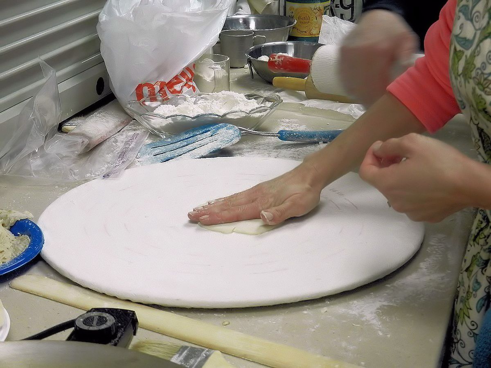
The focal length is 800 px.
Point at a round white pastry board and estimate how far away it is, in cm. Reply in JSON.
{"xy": [212, 263], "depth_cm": 96.1}
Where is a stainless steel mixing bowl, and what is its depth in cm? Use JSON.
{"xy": [278, 48], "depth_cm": 162.1}
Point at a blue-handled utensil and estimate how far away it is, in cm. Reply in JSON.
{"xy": [217, 142], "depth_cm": 123.2}
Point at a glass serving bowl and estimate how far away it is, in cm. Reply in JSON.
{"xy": [195, 121], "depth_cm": 128.2}
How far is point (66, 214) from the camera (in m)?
1.06
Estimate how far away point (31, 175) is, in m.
1.18
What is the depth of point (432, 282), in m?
0.95
